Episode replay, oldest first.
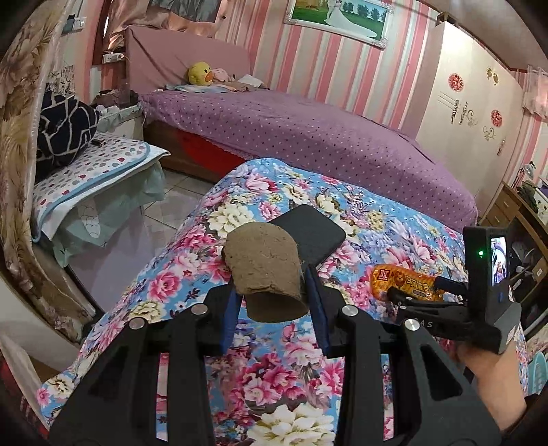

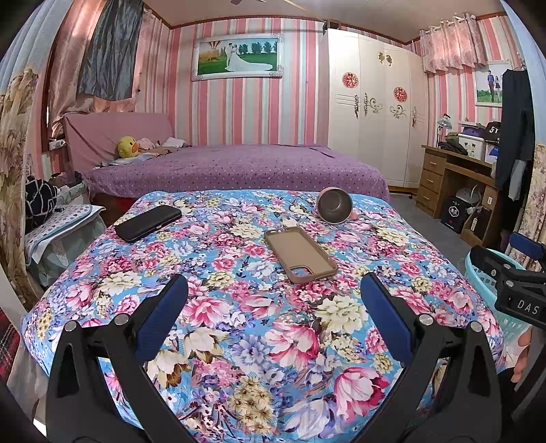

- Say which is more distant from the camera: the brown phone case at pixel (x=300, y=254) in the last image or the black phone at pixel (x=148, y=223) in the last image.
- The black phone
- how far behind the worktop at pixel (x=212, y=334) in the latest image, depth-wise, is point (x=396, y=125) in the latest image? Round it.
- 204 cm
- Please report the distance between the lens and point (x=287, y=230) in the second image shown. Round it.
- 40 cm
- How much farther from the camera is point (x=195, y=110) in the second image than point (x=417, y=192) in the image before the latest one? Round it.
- 185 cm
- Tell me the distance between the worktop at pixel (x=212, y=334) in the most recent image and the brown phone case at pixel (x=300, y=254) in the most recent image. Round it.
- 19 cm
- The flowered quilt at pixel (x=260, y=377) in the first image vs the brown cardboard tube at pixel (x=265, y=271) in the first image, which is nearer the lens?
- The brown cardboard tube
